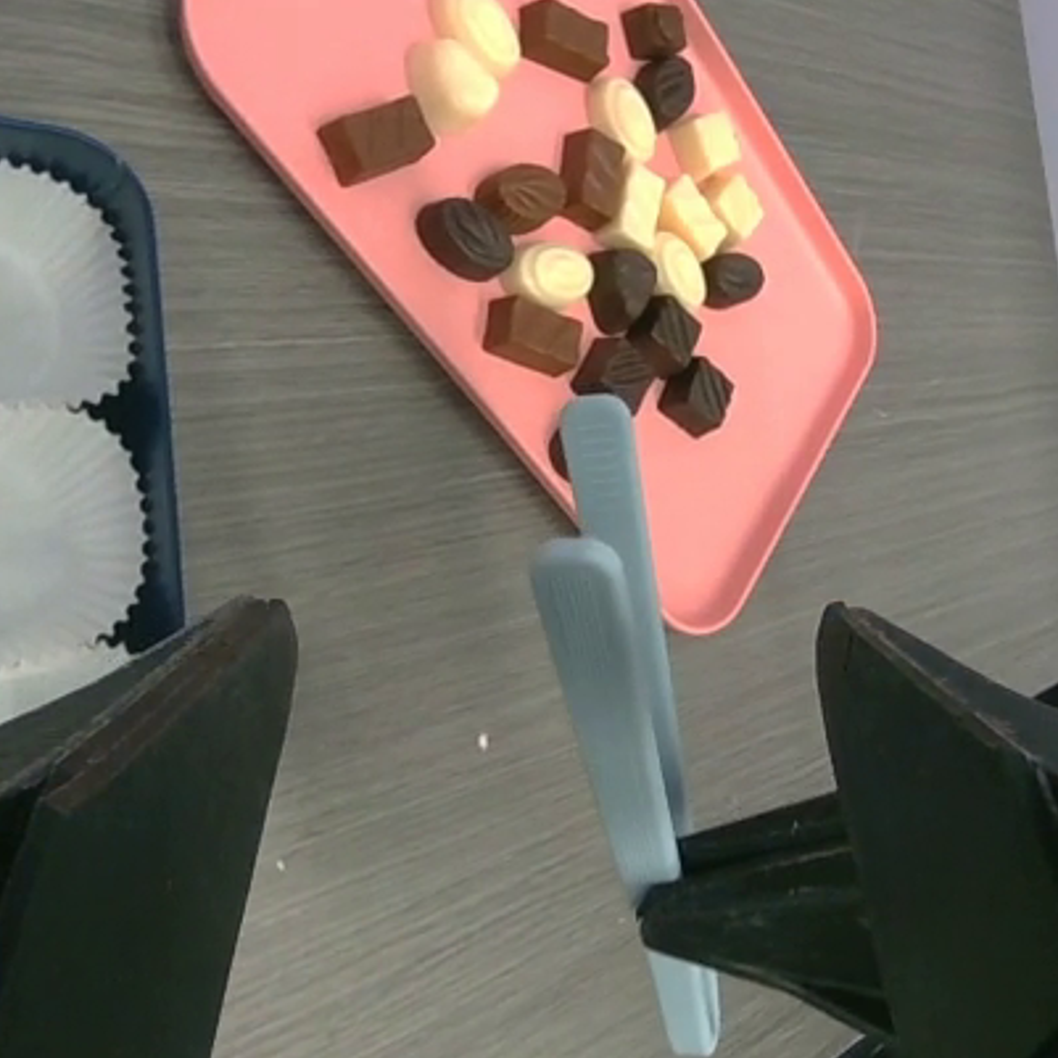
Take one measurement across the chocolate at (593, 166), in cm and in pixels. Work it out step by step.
Physical span ≈ 3.8 cm
Opposite edges: (593, 130), (593, 230)
Span in the image = 230 − 130 = 100 px
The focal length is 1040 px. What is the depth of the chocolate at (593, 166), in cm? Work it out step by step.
Distance = focal length × physical span ÷ span in the image = 1040 × 3.8 ÷ 100 = 39.5 cm
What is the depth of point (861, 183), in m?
0.541
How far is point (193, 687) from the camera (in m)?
0.108
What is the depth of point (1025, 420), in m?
0.636
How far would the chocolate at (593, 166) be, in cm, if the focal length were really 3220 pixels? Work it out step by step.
Distance = focal length × physical span ÷ span in the image = 3220 × 3.8 ÷ 100 = 122.4 cm
